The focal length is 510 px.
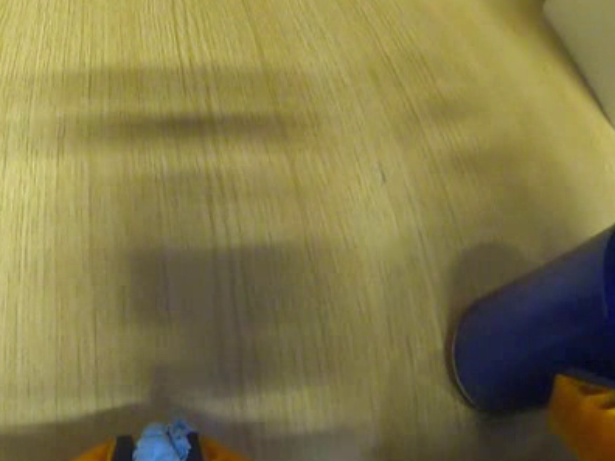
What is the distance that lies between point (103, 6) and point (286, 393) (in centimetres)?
24.6

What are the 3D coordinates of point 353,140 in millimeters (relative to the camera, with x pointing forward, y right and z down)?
(234, 23, -48)

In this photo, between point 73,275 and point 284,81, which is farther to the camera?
point 284,81

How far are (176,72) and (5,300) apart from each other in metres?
0.15

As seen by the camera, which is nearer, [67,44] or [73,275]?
[73,275]

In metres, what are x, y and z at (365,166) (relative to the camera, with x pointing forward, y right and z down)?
(0.229, 0.028, -0.033)

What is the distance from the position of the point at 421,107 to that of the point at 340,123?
0.05 meters

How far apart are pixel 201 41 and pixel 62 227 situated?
0.445 feet

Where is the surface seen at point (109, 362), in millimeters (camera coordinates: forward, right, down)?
(160, -68, 54)

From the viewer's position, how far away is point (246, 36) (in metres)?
0.25

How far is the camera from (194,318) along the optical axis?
6.95 inches

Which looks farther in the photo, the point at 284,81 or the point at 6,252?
the point at 284,81

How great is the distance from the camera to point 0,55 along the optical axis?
20.4 centimetres

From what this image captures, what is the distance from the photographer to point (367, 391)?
0.18 meters

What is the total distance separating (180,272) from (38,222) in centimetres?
6.2

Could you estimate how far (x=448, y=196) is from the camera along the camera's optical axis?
23.5 centimetres

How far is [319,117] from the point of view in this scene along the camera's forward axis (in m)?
0.23

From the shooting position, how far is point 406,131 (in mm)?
246

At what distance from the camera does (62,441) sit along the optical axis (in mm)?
144

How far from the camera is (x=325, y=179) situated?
0.720 feet

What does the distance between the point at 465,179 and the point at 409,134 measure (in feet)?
0.12
